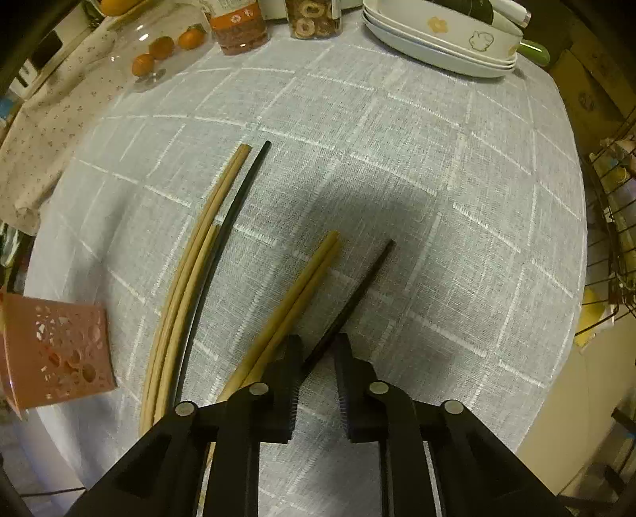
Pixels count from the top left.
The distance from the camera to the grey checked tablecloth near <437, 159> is 13.2 cm.
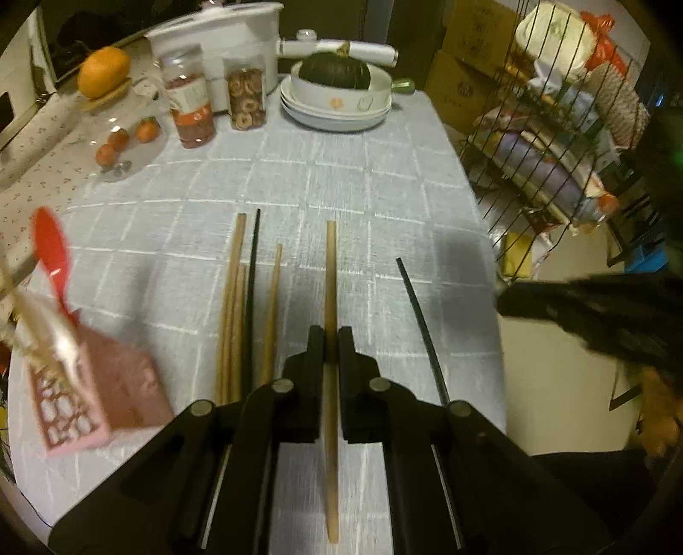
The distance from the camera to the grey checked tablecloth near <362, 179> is 29.7 cm.
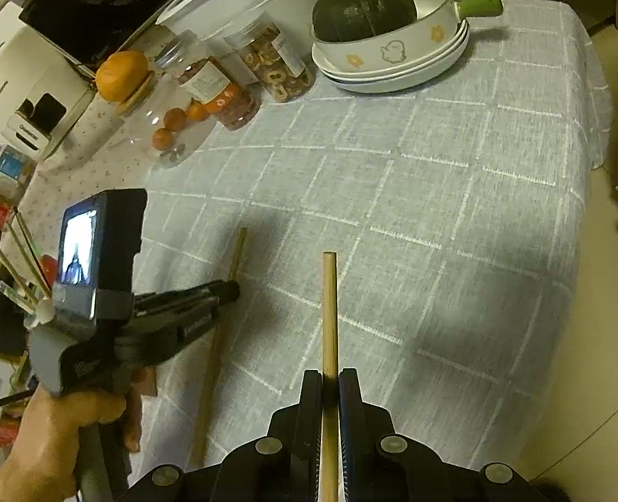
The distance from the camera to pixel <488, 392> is 16.6 cm.
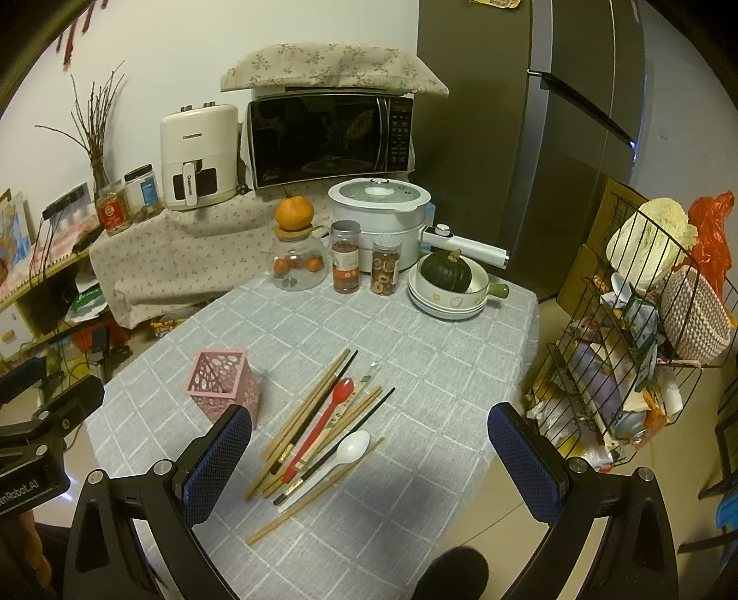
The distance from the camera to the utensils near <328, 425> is 36.9 cm.
